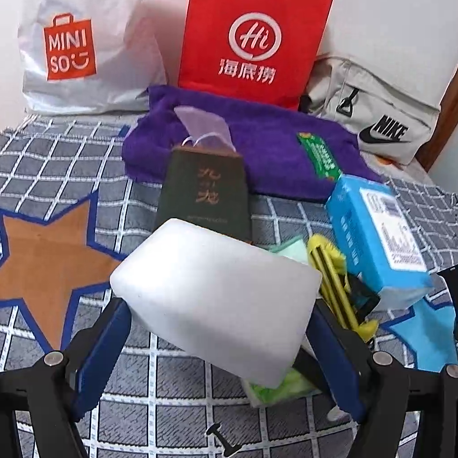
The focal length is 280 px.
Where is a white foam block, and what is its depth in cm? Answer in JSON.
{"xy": [233, 304], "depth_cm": 10.3}
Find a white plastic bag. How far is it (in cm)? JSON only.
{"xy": [87, 43], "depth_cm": 28.5}
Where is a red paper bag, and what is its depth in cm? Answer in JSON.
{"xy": [253, 29], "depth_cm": 35.8}
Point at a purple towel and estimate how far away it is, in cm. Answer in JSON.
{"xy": [280, 169], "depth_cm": 32.8}
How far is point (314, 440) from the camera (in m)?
0.170
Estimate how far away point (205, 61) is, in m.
0.405
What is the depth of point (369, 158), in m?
0.505
